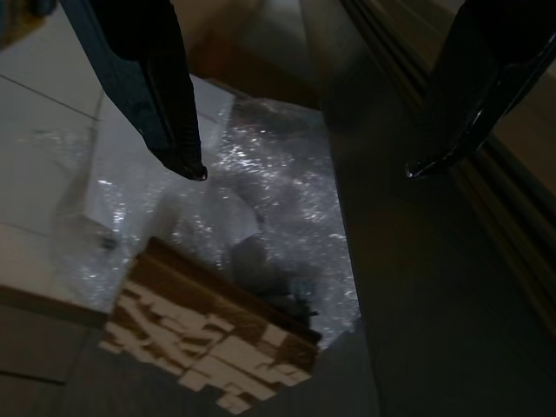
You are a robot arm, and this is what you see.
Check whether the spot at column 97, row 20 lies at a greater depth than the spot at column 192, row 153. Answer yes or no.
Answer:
No.
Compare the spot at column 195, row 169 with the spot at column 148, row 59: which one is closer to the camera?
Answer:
The spot at column 148, row 59.
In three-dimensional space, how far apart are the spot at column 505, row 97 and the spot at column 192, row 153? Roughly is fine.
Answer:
Around 0.08 m.
